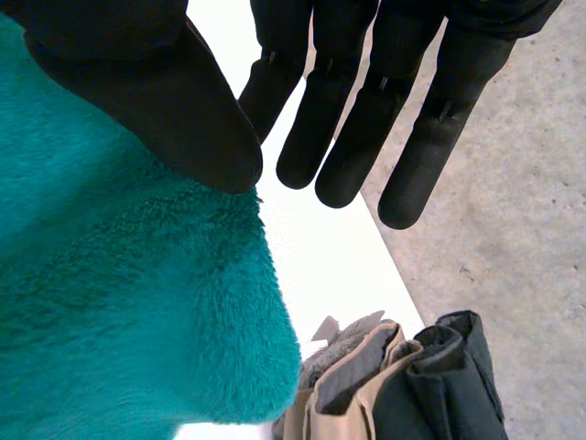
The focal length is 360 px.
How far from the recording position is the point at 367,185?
2.188 feet

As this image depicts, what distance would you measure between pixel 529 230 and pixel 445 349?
1.150 ft

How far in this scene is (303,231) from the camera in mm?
471

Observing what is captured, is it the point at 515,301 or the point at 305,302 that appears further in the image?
the point at 515,301

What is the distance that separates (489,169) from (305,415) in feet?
1.553

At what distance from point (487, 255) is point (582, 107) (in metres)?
0.241

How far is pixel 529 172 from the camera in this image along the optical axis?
20.70 inches

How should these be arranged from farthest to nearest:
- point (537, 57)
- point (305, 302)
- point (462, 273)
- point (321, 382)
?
point (462, 273)
point (537, 57)
point (305, 302)
point (321, 382)

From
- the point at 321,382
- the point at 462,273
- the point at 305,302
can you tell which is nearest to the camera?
the point at 321,382

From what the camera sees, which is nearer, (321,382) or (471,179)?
(321,382)

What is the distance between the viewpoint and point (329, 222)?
53.5cm

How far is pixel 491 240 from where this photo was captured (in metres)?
0.568

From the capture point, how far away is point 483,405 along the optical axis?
233mm

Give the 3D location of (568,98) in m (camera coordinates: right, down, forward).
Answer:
(0.380, -0.162, 0.488)

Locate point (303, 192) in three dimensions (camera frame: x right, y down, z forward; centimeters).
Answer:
(1.9, -3.4, 51.2)

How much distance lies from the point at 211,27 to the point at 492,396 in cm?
53.6

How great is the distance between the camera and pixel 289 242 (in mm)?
438

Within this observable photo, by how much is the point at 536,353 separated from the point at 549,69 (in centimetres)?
42.2

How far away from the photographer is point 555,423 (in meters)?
0.558

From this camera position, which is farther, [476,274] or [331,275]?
[476,274]

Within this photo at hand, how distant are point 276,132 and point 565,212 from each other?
42.9cm

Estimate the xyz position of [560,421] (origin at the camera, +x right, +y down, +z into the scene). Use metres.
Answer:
(0.418, 0.315, 0.553)

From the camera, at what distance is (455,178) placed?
0.583 meters
